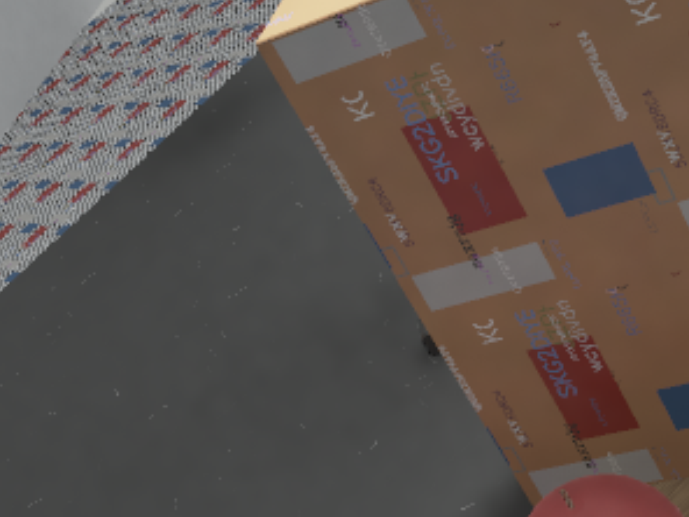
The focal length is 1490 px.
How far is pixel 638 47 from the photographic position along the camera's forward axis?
0.60 meters

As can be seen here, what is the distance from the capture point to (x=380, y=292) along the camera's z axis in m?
1.04

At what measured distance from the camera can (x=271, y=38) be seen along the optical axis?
0.65 metres

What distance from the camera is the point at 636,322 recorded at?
68.6cm

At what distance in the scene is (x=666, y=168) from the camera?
63.2 centimetres

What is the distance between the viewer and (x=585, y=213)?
0.66 metres
